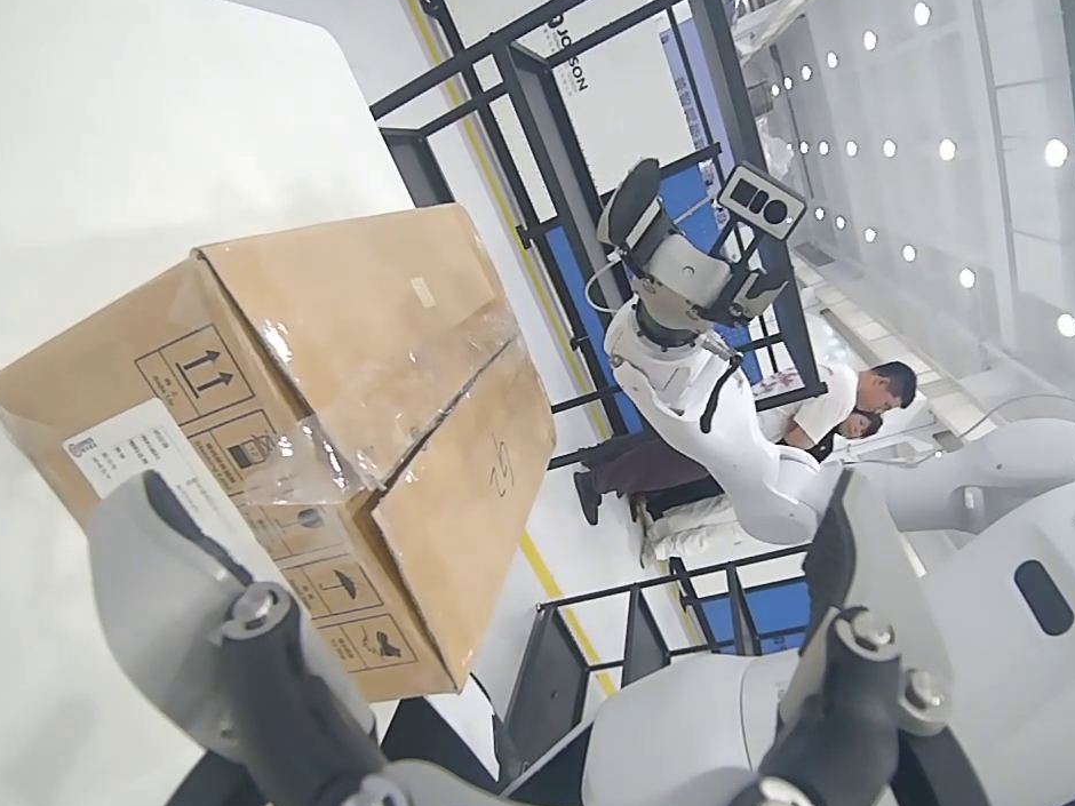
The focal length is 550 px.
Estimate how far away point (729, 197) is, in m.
0.431
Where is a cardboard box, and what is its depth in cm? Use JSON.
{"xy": [337, 396], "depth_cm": 24.8}
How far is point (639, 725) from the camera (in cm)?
58.2
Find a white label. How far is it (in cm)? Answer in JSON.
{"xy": [140, 438], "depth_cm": 24.3}
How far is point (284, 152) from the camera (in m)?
0.514
